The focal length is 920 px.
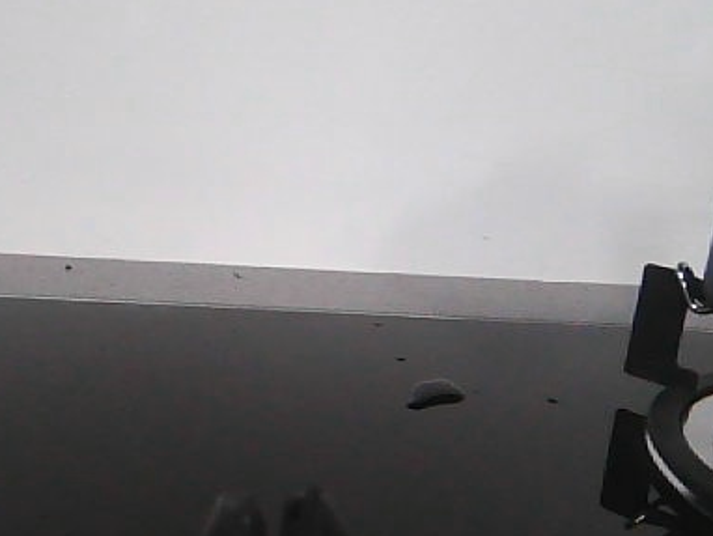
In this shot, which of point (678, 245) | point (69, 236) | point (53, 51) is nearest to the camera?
point (53, 51)

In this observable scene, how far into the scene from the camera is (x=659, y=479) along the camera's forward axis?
1.143ft

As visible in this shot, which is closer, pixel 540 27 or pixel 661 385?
pixel 661 385

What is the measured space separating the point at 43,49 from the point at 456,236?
0.890ft

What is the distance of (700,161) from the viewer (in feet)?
1.92

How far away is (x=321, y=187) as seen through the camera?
56.7 centimetres

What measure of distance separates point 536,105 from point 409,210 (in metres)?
0.10

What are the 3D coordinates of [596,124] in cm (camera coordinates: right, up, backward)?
(14.2, 8.5, -57.1)

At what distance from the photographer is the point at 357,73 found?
548mm

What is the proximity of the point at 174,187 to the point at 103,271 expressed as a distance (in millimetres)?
67

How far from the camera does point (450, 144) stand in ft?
1.86

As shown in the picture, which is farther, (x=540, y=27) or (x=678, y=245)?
(x=678, y=245)

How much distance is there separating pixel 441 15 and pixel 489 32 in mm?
30

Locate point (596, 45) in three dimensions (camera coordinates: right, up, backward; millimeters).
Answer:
(138, 129, -557)

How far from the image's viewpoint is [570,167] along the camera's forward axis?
578 mm

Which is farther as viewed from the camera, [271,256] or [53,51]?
[271,256]

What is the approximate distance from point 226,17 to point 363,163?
11.7 cm

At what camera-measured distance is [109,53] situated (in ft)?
1.73

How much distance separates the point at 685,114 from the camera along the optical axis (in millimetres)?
574

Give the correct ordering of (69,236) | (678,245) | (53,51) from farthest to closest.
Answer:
(678,245) → (69,236) → (53,51)

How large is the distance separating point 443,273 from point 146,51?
0.745 ft

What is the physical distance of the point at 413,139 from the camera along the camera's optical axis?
0.56 metres

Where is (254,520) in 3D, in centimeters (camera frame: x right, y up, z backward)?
(-1.2, -3.0, -10.9)
